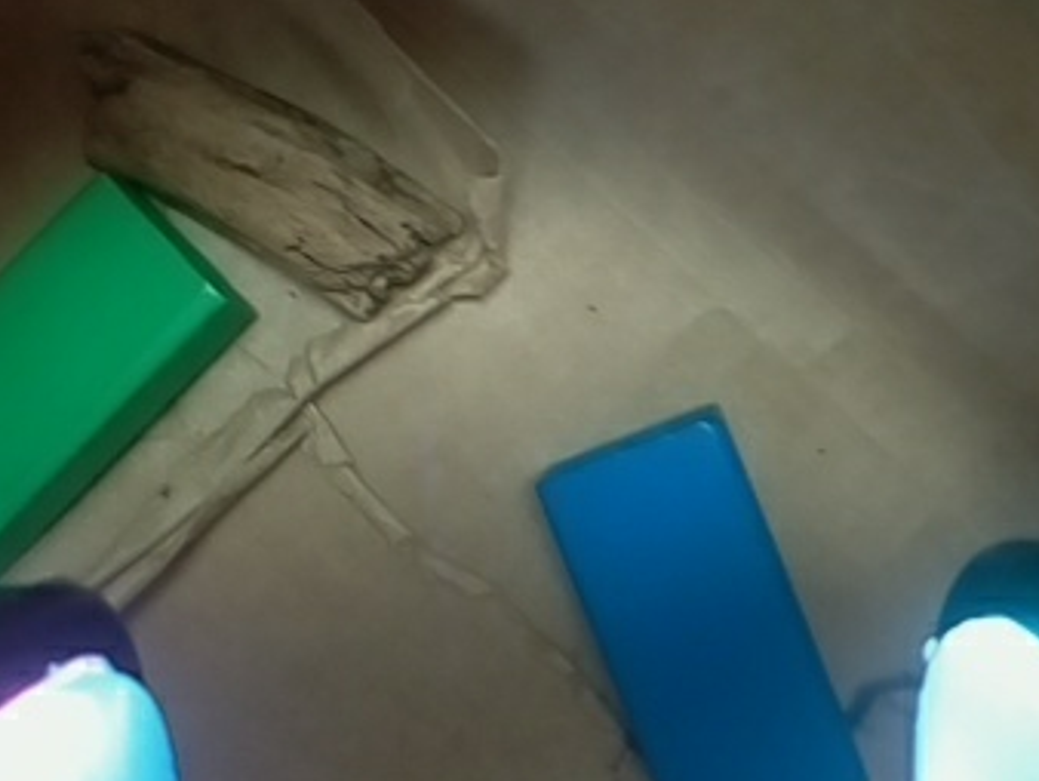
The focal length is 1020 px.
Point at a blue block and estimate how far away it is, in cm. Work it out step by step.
Location: (742, 736)
Edges: (612, 674), (798, 601)
Span in the image = √((798 - 612)² + (674 - 601)²) = 200 px
Physical span ≈ 3.0 cm
Distance from the camera = focal length · physical span / span in the image = 1020 · 3.0 / 200 = 15.3 cm
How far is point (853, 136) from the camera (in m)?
0.148
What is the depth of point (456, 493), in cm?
16.6
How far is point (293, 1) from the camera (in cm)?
16.5
